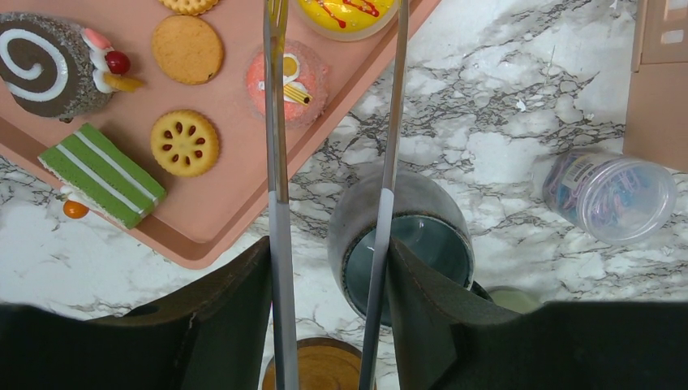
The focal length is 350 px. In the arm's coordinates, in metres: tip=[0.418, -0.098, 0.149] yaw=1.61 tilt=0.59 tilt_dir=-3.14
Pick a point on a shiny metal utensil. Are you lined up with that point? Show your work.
Shiny metal utensil: pixel (280, 302)
Where the gripper would land: (333, 175)
Error right in the picture ≈ -0.017 m
Error up in the picture ≈ -0.009 m
Picture right, in the arm's axes = (cos(yaw), sin(yaw)) = (cos(1.61), sin(1.61)) = (-0.039, 0.999)
Picture up, in the arm's axes = (-sin(yaw), cos(yaw)) = (-0.999, -0.039)
Move = error right × picture right + error up × picture up = -0.017 × (-0.039, 0.999) + (-0.009) × (-0.999, -0.039) = (0.010, -0.017) m
Target = tip + move = (0.418, -0.098) + (0.010, -0.017) = (0.428, -0.115) m
Length of the move = √(0.010² + (-0.017)²) = 0.01972 m
Lined up (within 0.02 m)? 0.01972 < 0.02, so yes
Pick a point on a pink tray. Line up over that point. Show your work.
Pink tray: pixel (216, 202)
Where the gripper would land: (333, 175)
Error right in the picture ≈ -0.087 m
Error up in the picture ≈ -0.016 m
Picture right, in the arm's axes = (cos(yaw), sin(yaw)) = (cos(1.61), sin(1.61)) = (-0.039, 0.999)
Picture up, in the arm's axes = (-sin(yaw), cos(yaw)) = (-0.999, -0.039)
Move = error right × picture right + error up × picture up = -0.087 × (-0.039, 0.999) + (-0.016) × (-0.999, -0.039) = (0.019, -0.086) m
Target = tip + move = (0.418, -0.098) + (0.019, -0.086) = (0.437, -0.184) m
Length of the move = √(0.019² + (-0.086)²) = 0.088 m
Lined up to begin with (within 0.02 m)? 0.088 ≥ 0.02, so no
